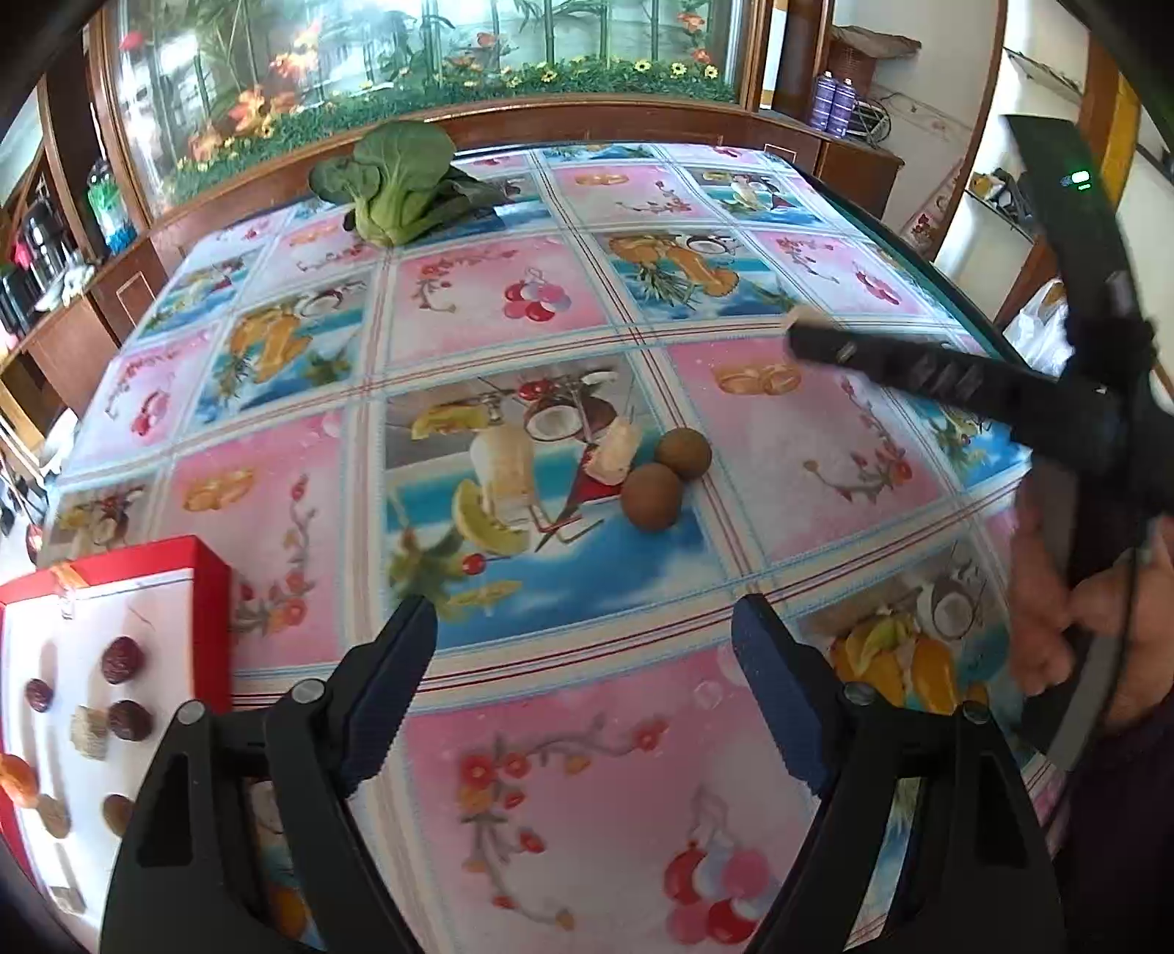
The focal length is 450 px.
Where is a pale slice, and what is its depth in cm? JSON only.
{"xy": [615, 455], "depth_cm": 16.7}
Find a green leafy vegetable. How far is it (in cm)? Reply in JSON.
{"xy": [395, 184], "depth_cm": 26.0}
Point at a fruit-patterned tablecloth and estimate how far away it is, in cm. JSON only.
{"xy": [734, 257], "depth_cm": 29.3}
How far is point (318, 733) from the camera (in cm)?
6.2
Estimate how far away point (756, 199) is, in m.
0.376
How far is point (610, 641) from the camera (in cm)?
14.6
